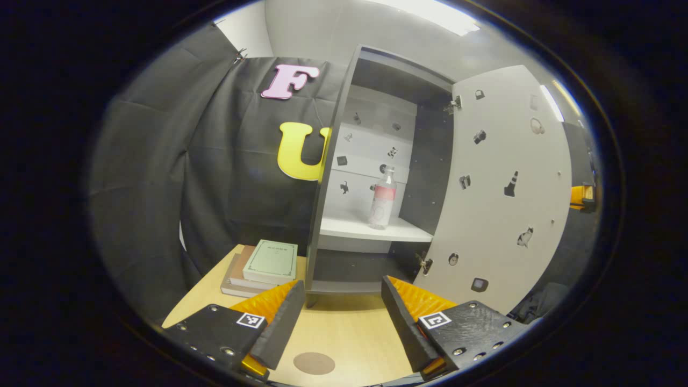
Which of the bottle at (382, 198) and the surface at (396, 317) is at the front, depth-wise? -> The surface at (396, 317), it seems.
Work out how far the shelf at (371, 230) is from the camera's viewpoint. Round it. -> The depth is 0.49 metres.
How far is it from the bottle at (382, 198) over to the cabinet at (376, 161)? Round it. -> It's about 0.29 metres.
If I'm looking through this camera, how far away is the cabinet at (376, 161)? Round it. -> Maybe 0.73 metres.
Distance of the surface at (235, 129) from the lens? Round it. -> 0.74 metres or so.
